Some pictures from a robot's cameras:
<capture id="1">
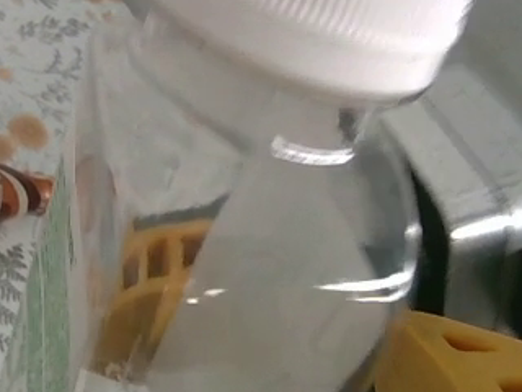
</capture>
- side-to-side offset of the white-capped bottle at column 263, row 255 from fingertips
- right 0.4 inches
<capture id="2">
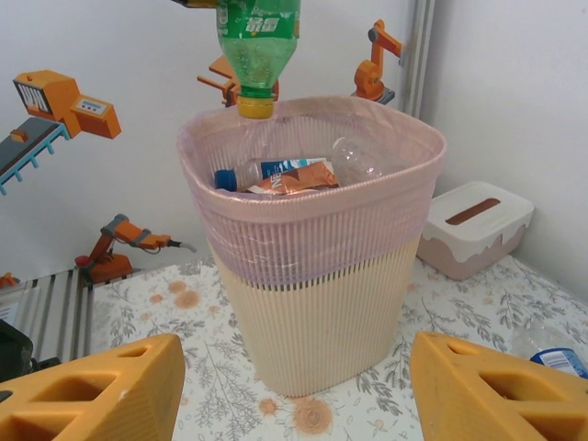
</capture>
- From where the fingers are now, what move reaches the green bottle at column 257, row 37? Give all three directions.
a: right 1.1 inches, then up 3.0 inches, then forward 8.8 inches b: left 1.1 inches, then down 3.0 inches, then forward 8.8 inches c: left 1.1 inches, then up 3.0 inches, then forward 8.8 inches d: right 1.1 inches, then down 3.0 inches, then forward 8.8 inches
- c
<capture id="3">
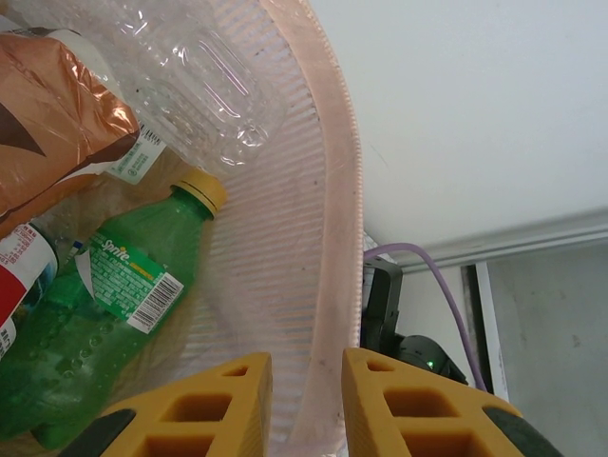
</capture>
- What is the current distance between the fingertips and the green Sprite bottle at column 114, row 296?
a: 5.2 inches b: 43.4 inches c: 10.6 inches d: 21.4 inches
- a
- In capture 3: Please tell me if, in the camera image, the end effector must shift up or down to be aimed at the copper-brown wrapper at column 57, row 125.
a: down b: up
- b
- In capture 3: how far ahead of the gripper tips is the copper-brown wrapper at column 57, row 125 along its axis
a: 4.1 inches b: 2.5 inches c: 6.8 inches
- b
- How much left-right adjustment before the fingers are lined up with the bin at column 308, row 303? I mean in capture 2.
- right 0.5 inches
